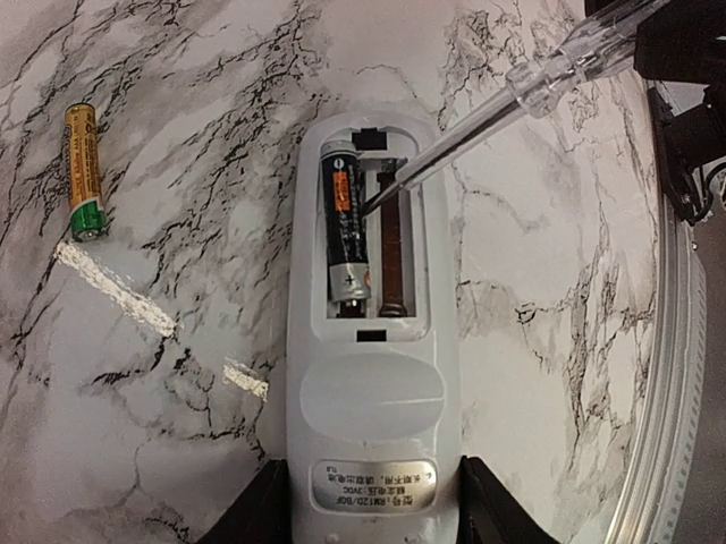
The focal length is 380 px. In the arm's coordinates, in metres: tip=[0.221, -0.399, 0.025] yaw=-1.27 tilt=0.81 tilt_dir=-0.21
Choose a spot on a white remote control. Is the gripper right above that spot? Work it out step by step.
White remote control: at (369, 397)
Spot straight below the gripper: (373, 478)
Offset right in the picture ~ -0.007 m
Offset up in the picture ~ 0.023 m
Picture right, in the arm's axes = (cos(yaw), sin(yaw)) = (cos(-1.27), sin(-1.27)) = (0.296, -0.955)
Picture up, in the arm's axes = (-sin(yaw), cos(yaw)) = (0.955, 0.296)
Move = offset right * picture right + offset up * picture up = -0.007 * (0.296, -0.955) + 0.023 * (0.955, 0.296) = (0.020, 0.013) m
Target = tip + move = (0.221, -0.399) + (0.020, 0.013) = (0.241, -0.386) m
Distance to move = sqrt(0.020**2 + 0.013**2) = 0.024 m
Lined up (within 0.02 m)? 0.024 >= 0.02, so no
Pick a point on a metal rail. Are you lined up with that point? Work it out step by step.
Metal rail: at (669, 340)
Spot straight below the gripper: (373, 478)
Offset right in the picture ~ 0.256 m
Offset up in the picture ~ 0.038 m
Picture right, in the arm's axes = (cos(yaw), sin(yaw)) = (cos(-1.27), sin(-1.27)) = (0.296, -0.955)
Picture up, in the arm's axes = (-sin(yaw), cos(yaw)) = (0.955, 0.296)
Move = offset right * picture right + offset up * picture up = 0.256 * (0.296, -0.955) + 0.038 * (0.955, 0.296) = (0.112, -0.233) m
Target = tip + move = (0.221, -0.399) + (0.112, -0.233) = (0.333, -0.632) m
Distance to move = sqrt(0.112**2 + (-0.233)**2) = 0.259 m
Lined up (within 0.02 m)? 0.259 >= 0.02, so no
